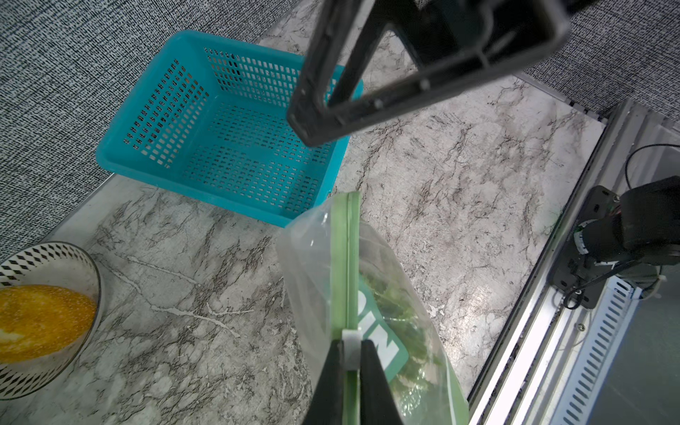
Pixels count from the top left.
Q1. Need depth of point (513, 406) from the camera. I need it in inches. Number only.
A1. 13.3

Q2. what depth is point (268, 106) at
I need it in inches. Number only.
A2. 18.6

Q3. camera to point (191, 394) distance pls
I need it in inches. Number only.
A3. 13.5

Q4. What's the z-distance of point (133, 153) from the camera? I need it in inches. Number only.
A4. 14.7

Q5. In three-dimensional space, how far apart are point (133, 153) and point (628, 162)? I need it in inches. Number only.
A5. 33.8

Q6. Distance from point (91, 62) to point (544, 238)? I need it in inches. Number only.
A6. 31.2

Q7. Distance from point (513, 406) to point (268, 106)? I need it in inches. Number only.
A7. 24.3

